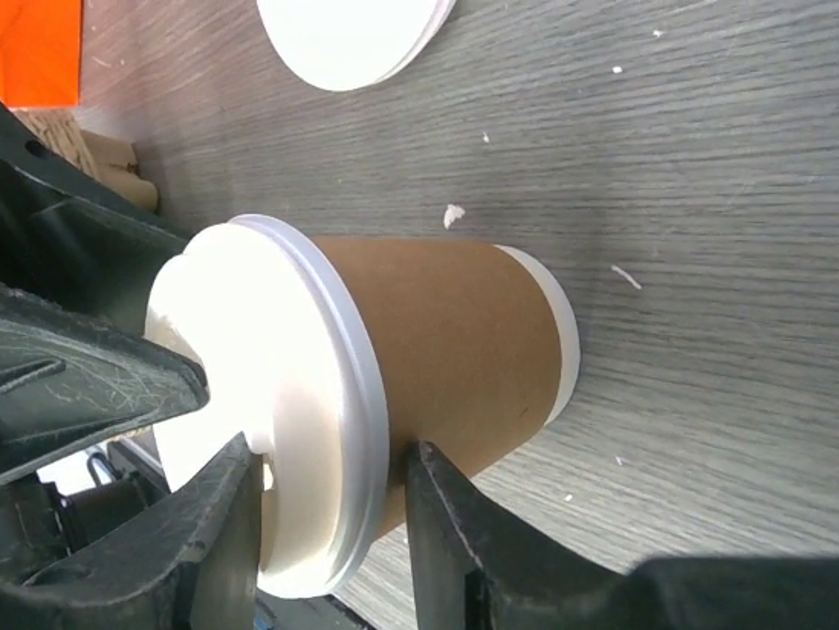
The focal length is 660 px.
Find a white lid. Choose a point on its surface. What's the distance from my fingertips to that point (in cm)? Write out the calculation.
Where the fingertips would meet: pixel (337, 455), depth ≈ 14.9 cm
White lid: pixel (252, 312), depth ≈ 13.2 cm
Forward = object depth − fingertip depth = 13.2 − 14.9 = -1.7 cm
Right of the fingertips ≈ -1.7 cm
Down from the fingertips ≈ -3.1 cm
Distance = √(forward² + right² + down²) = √((-1.7)² + (-1.7)² + (-3.1)²) = 3.9 cm
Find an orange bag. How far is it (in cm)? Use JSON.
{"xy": [14, 37], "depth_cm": 44.8}
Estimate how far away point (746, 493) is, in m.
0.157
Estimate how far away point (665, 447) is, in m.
0.172
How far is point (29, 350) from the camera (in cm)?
16.2
